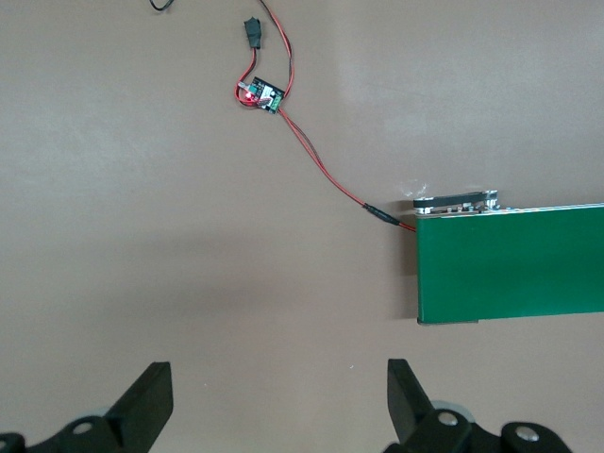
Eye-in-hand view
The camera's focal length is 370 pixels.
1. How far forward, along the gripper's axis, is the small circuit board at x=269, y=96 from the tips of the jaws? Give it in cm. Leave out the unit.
37.8
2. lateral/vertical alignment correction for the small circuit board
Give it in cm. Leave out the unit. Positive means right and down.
(-4.1, -22.1)
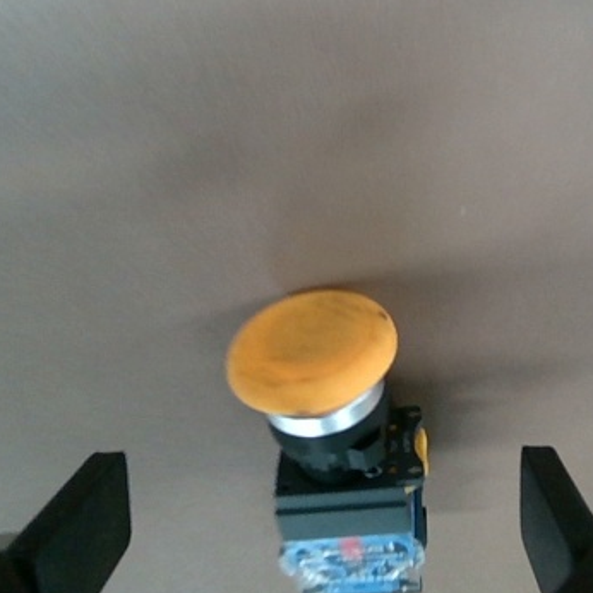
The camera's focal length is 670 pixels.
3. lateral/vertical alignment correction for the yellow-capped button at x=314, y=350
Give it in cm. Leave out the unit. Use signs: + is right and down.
(-0.2, -3.4)
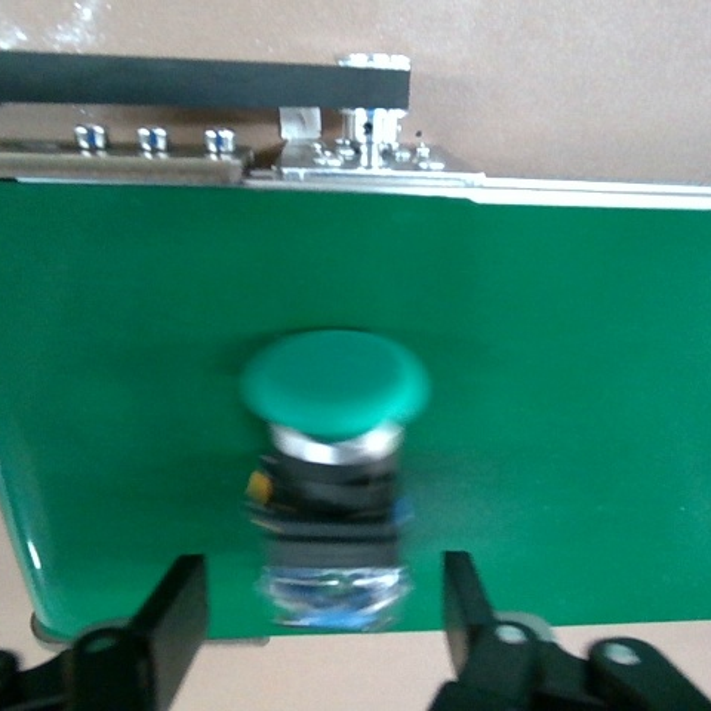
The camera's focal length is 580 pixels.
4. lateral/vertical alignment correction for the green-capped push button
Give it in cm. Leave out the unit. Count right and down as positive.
(+0.3, -5.8)
